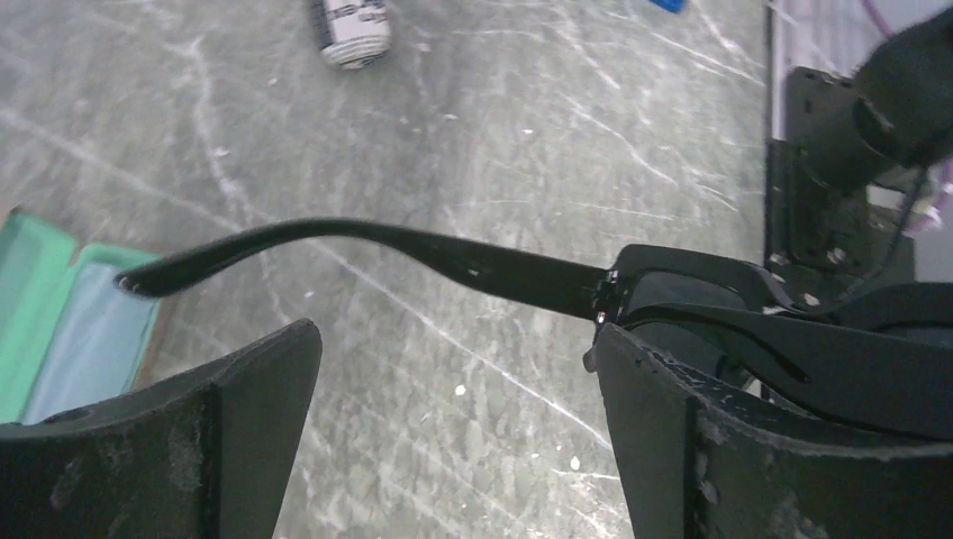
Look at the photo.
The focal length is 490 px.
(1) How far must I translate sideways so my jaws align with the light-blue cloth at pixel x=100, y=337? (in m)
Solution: left by 0.250 metres
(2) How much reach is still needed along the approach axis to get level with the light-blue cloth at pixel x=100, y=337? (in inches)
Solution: 3.5 inches
